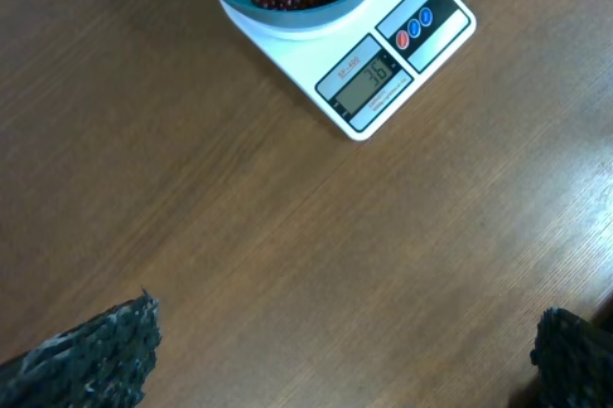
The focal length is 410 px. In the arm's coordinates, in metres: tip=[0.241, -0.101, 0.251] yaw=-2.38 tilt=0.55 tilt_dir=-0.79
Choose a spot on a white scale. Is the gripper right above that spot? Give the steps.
White scale: at (360, 62)
Spot straight below the gripper: (355, 249)
Gap right in the image ≈ 0.002 m
Gap up in the image ≈ 0.160 m
Image right, in the arm's axes = (cos(yaw), sin(yaw)) = (cos(-2.38), sin(-2.38)) = (-0.724, -0.690)
Image up, in the arm's axes = (-sin(yaw), cos(yaw)) = (0.690, -0.724)
Move = gap right * image right + gap up * image up = 0.002 * (-0.724, -0.690) + 0.160 * (0.690, -0.724) = (0.109, -0.117) m
Target = tip + move = (0.241, -0.101) + (0.109, -0.117) = (0.350, -0.218) m
Length of the move = sqrt(0.109^2 + (-0.117)^2) = 0.160 m
Lined up (within 0.02 m)? 0.160 >= 0.02, so no
